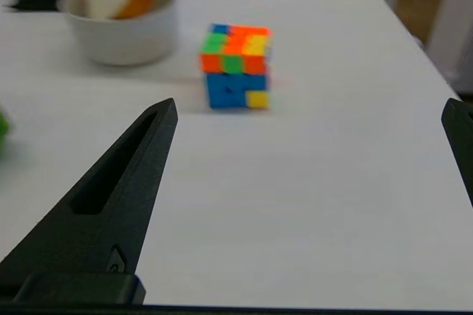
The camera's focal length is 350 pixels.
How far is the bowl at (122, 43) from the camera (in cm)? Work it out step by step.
True size ≈ 10.3 cm
Edge pixels: (70, 26), (177, 25)
Apparent size = √((177 - 70)² + (26 - 25)²) = 107 px
Distance from the camera = focal length × true size / apparent size = 350 × 10.3 / 107 = 33.7 cm
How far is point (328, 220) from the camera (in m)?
0.24
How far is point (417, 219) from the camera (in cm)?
24.1
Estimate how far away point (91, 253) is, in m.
0.07
